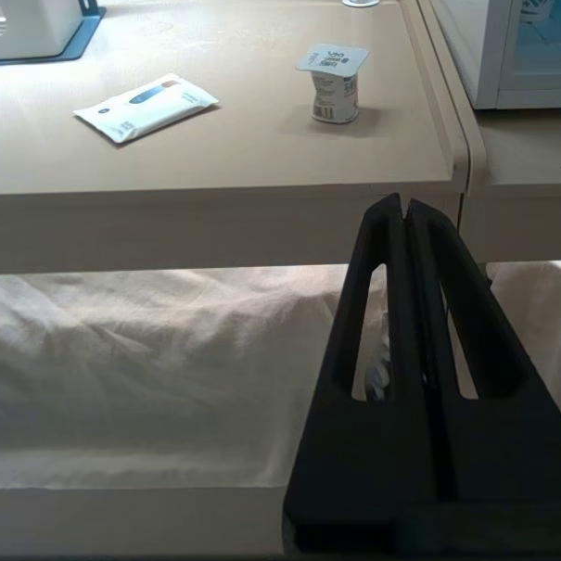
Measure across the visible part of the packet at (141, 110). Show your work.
Physical size ~ 11.9 cm
Opposite edges: (96, 128), (199, 88)
Size in pixels = sqrt((199 - 96)**2 + (128 - 88)**2) = 110 px
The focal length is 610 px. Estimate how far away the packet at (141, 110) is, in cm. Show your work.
Distance = focal length * physical size / size in pixels = 610 * 11.9 / 110 = 66.0 cm
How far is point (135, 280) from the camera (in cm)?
87.2
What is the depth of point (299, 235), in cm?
57.7
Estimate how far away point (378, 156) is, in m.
0.578
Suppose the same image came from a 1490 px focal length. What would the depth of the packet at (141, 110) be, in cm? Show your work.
Distance = focal length * physical size / size in pixels = 1490 * 11.9 / 110 = 161.2 cm
